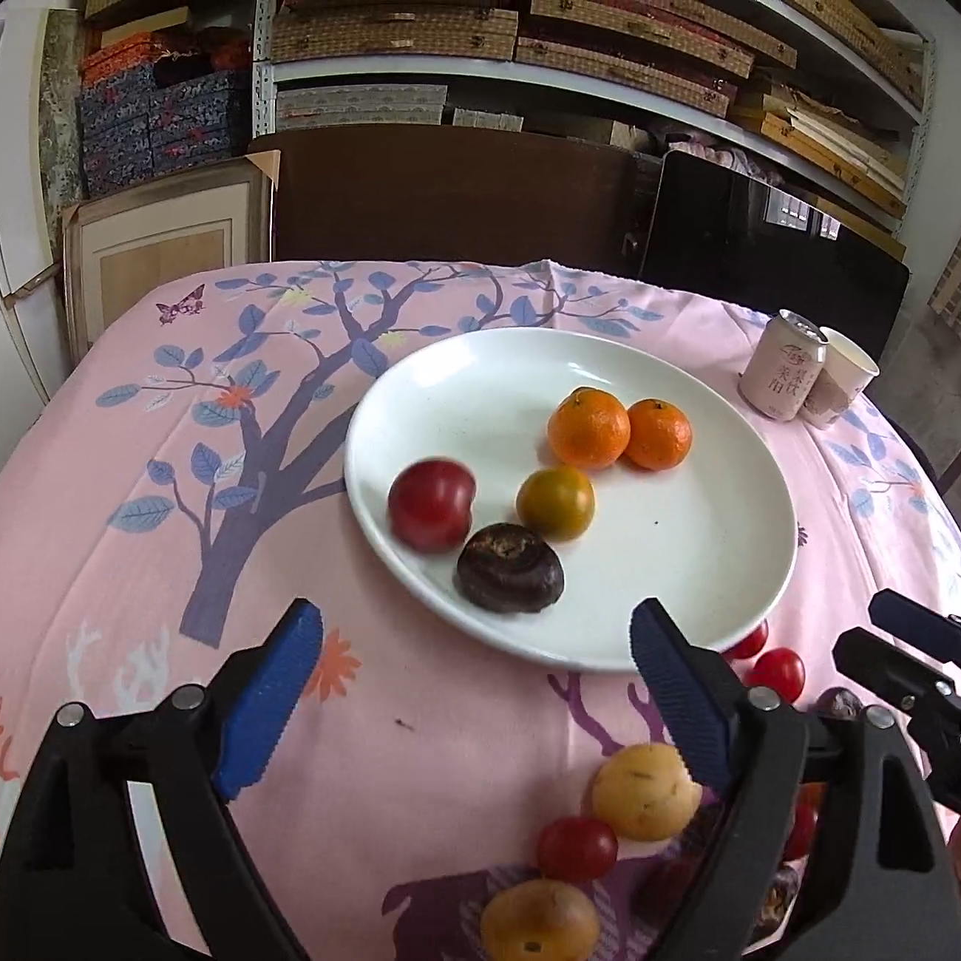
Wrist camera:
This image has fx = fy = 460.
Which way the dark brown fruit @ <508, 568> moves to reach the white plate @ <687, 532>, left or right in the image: right.
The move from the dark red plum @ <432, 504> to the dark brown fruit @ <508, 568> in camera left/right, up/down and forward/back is 3 cm right, 3 cm down and 0 cm back.
